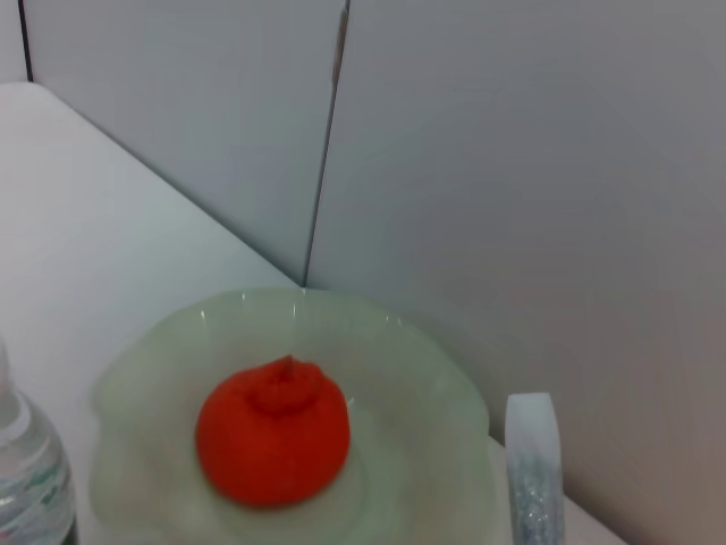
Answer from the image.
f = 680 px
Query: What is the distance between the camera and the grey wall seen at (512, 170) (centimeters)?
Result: ~38.3 cm
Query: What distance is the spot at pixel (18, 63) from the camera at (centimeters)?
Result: ~71.4 cm
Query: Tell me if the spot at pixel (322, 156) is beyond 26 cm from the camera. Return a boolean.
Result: true
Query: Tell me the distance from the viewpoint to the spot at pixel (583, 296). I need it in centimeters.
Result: ~38.5 cm
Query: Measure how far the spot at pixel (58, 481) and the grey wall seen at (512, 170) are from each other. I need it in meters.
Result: ~0.268 m
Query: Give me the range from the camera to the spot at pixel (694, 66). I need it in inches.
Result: ~11.8 in
